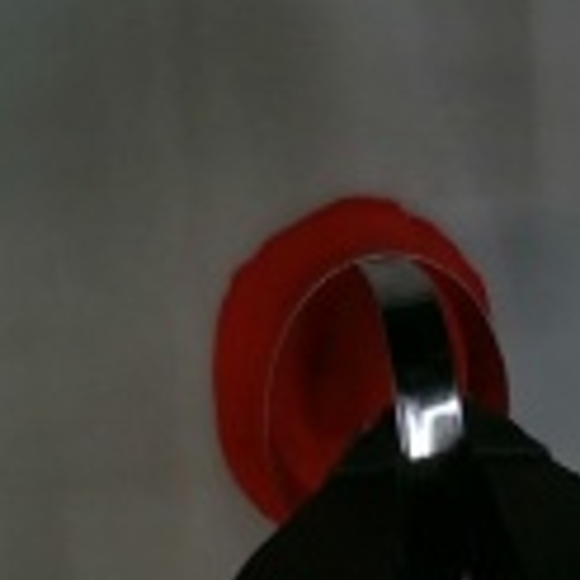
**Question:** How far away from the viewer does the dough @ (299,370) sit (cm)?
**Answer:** 22.3

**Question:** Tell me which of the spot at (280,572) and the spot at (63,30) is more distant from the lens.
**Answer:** spot at (63,30)

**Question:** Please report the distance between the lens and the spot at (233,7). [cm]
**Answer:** 23.3

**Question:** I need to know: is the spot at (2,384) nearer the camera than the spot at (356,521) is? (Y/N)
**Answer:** N.

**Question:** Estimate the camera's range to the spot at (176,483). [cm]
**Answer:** 23.4

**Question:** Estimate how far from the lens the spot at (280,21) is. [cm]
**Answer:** 23.1

